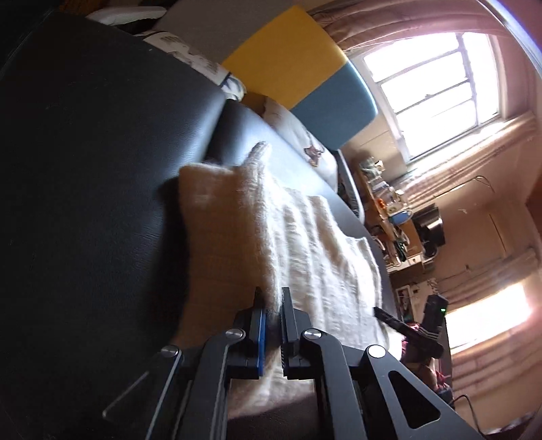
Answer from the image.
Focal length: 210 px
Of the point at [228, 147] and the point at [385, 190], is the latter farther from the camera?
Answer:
yes
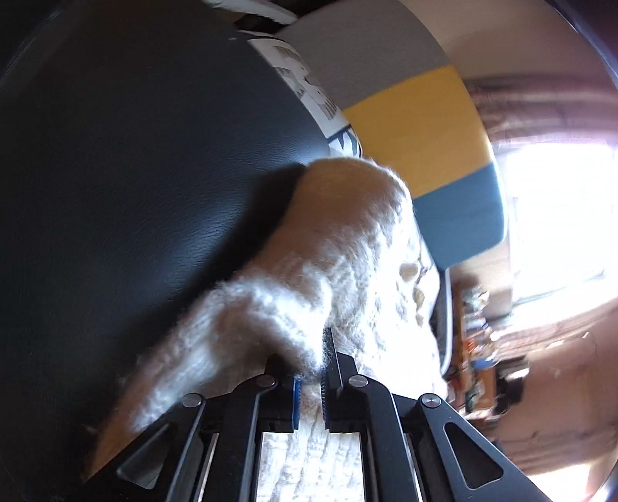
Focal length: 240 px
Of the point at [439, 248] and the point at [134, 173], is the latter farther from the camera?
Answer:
no
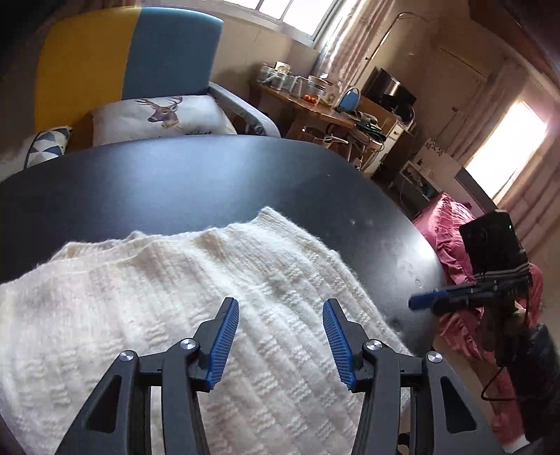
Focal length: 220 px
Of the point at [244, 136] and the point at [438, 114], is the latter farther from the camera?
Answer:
yes
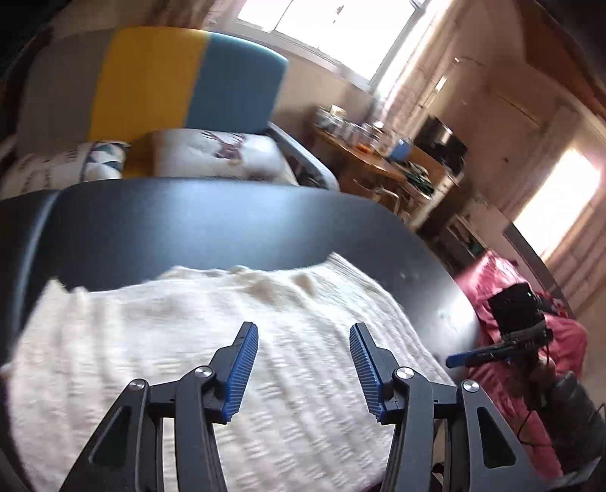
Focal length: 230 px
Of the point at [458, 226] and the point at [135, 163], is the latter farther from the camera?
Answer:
no
